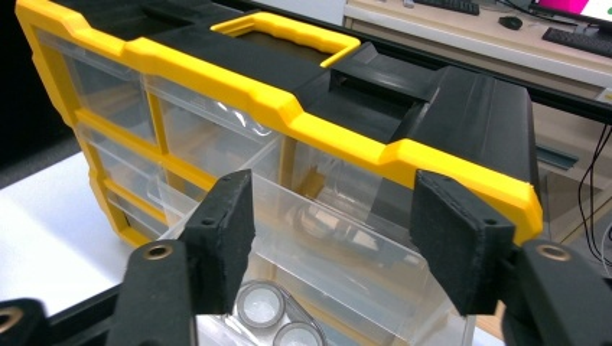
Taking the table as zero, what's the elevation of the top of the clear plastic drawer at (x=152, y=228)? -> roughly 97 millimetres
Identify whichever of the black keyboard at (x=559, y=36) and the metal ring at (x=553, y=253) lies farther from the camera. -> the black keyboard
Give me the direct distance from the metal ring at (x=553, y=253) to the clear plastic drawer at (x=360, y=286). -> roughly 112 millimetres
